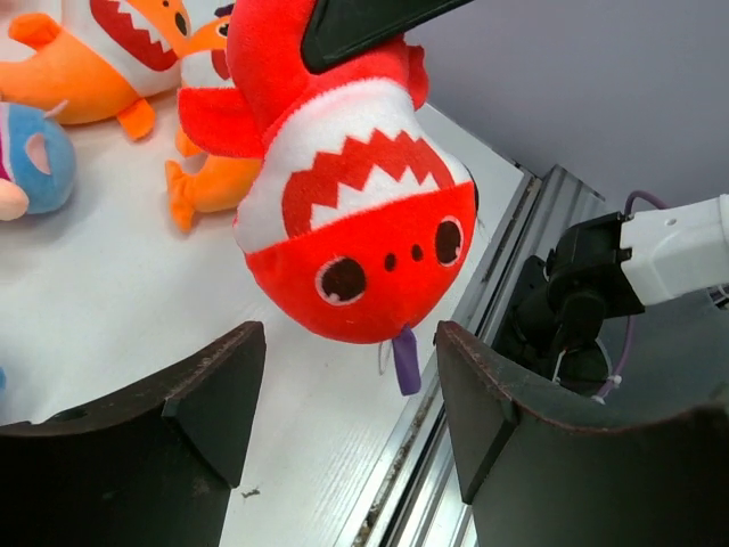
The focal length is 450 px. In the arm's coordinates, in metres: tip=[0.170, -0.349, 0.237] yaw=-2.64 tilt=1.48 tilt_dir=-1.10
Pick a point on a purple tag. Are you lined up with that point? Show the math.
Purple tag: pixel (403, 342)
Spot straight below the gripper: (257, 464)
Error right in the image ≈ 0.038 m
Error up in the image ≈ 0.020 m
Image right, in the arm's axes = (cos(yaw), sin(yaw)) = (cos(-2.64), sin(-2.64)) = (-0.877, -0.481)
Image up, in the arm's axes = (-sin(yaw), cos(yaw)) = (0.481, -0.877)
Move = error right × image right + error up × image up = 0.038 × (-0.877, -0.481) + 0.020 × (0.481, -0.877) = (-0.024, -0.036) m
New position = tip + move = (0.170, -0.349) + (-0.024, -0.036) = (0.146, -0.385) m
Length of the move = √((-0.024)² + (-0.036)²) = 0.043 m
Lined up (within 0.02 m)? 0.043 ≥ 0.02, so no
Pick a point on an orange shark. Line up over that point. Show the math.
Orange shark: pixel (112, 54)
Spot straight below the gripper: (257, 464)
Error right in the image ≈ -0.180 m
Error up in the image ≈ 0.312 m
Image right, in the arm's axes = (cos(yaw), sin(yaw)) = (cos(-2.64), sin(-2.64)) = (-0.877, -0.481)
Image up, in the arm's axes = (-sin(yaw), cos(yaw)) = (0.481, -0.877)
Move = error right × image right + error up × image up = -0.180 × (-0.877, -0.481) + 0.312 × (0.481, -0.877) = (0.308, -0.187) m
New position = tip + move = (0.170, -0.349) + (0.308, -0.187) = (0.478, -0.536) m
Length of the move = √(0.308² + (-0.187)²) = 0.360 m
Lined up already (within 0.02 m)? 0.360 ≥ 0.02, so no
